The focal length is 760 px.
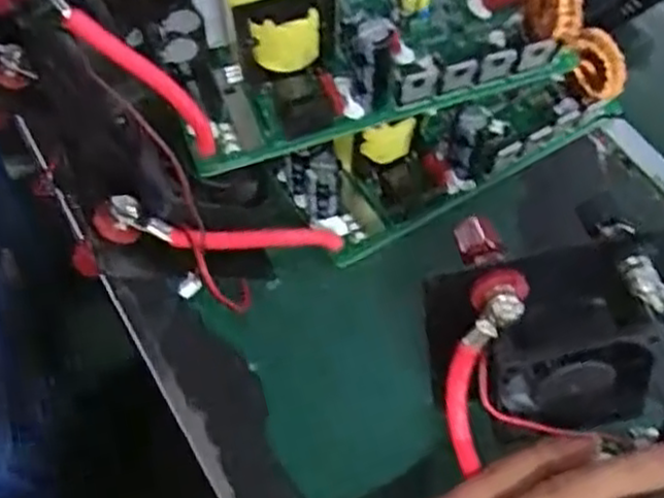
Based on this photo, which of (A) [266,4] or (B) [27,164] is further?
(B) [27,164]

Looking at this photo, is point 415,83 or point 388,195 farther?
point 388,195

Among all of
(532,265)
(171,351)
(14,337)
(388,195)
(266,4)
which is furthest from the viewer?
(14,337)

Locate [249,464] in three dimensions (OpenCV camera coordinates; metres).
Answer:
(-0.035, 0.093, 0.324)

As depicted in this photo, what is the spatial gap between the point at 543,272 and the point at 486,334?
3.0cm

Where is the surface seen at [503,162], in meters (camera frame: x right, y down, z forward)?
(0.087, -0.044, 0.382)

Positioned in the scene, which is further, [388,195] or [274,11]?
[388,195]

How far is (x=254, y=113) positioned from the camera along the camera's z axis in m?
0.358

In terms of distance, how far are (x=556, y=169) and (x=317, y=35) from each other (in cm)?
15.1

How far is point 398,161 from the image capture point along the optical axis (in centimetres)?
38.4

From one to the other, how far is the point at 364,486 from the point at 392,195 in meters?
0.145

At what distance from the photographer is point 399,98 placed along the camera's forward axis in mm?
335

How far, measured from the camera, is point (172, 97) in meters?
0.309

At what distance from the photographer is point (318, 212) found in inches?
14.81

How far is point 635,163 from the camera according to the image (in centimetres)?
42.1

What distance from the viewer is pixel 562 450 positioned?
0.928 ft

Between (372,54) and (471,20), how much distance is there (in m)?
0.082

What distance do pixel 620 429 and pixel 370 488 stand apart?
0.347ft

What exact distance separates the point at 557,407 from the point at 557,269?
0.198 feet

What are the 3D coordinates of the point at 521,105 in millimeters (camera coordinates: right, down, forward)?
(104, -79, 414)

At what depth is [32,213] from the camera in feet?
3.543

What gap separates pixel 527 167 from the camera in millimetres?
403

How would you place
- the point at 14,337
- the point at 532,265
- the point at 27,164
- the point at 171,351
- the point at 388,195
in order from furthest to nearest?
the point at 27,164 > the point at 14,337 > the point at 388,195 > the point at 171,351 > the point at 532,265
